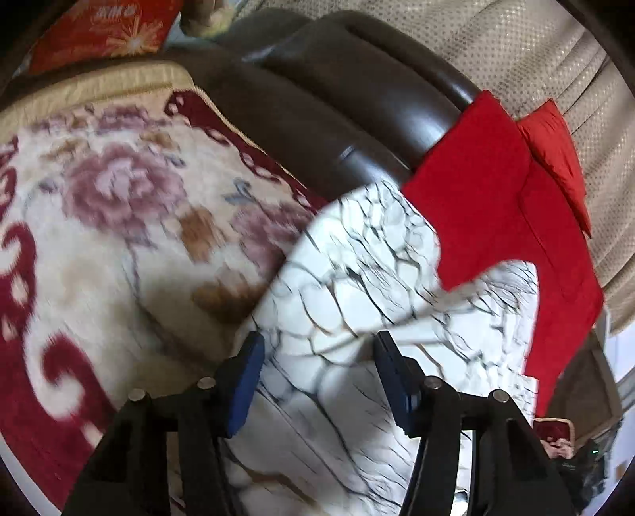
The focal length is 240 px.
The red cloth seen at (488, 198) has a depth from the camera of 51.6 centimetres.
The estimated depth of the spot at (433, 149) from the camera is 49.8 centimetres.
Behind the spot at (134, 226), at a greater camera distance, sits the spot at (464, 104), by 34.2 centimetres.
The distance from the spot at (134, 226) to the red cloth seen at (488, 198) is 72.8 centimetres.
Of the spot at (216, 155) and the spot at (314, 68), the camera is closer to the spot at (216, 155).
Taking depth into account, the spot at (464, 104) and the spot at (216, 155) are 69.7 centimetres apart.
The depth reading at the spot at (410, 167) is 51.7 centimetres.
